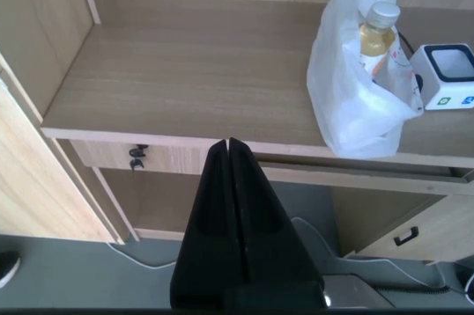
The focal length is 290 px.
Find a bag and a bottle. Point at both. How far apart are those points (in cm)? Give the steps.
Bag: pixel (364, 108), depth: about 40.7 cm
Bottle: pixel (376, 32), depth: about 43.0 cm
Difference in the image plane: about 12.4 cm
Depth difference = 43.0 - 40.7 = 2.3 cm
Straight-line distance = sqrt(difference in the image plane^2 + depth difference^2) = sqrt(12.4^2 + 2.3^2) = 12.6 cm
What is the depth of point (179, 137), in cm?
51.2
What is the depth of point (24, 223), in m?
0.961
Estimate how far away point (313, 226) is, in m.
1.186
